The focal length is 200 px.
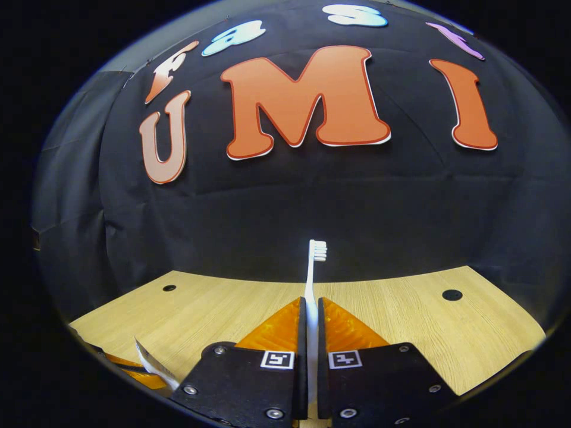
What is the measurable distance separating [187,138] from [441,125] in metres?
0.622

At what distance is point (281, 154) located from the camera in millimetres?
391

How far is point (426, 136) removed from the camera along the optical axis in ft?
0.942

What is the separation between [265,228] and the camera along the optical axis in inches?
18.11

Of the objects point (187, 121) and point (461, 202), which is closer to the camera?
point (461, 202)

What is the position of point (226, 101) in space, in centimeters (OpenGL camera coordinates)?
(-15.5, 31.2, -37.5)

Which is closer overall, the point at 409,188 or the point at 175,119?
the point at 409,188

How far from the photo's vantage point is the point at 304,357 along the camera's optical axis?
0.066 m

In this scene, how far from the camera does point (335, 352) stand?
63 millimetres

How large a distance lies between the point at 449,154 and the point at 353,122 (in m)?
0.234

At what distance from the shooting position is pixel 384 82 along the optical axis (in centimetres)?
27.1

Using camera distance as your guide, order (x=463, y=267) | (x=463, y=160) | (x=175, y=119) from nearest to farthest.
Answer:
(x=463, y=160), (x=463, y=267), (x=175, y=119)

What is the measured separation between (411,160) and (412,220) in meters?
0.150

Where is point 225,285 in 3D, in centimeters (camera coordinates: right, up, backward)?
(-18.8, -24.0, -52.0)

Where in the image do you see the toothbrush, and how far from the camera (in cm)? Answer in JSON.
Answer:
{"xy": [310, 292], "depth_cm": 14.6}

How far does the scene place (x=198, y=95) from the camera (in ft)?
1.271

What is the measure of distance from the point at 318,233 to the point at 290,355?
372mm

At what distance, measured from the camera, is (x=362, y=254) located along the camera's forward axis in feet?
1.354
